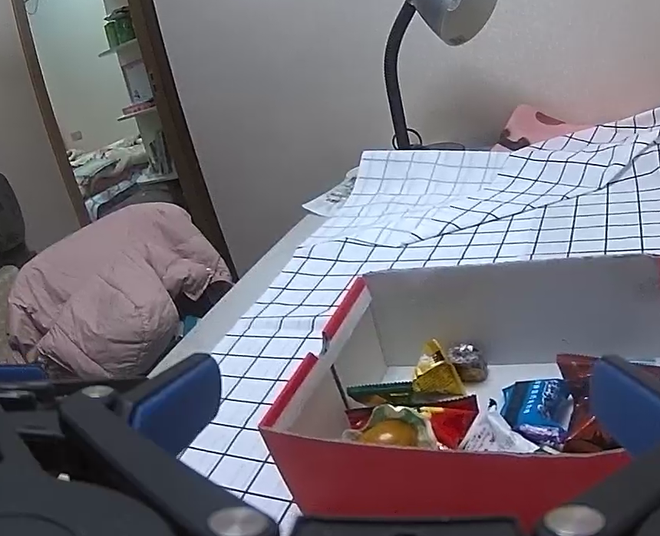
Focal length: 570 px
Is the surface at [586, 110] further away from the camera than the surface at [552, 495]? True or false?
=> True
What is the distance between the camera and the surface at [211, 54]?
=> 133.2 centimeters
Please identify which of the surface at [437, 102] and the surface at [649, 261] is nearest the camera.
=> The surface at [649, 261]
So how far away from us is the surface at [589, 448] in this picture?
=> 34.0 centimeters
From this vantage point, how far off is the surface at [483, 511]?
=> 33.2 centimeters
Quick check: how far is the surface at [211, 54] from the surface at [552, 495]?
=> 129.9 centimeters
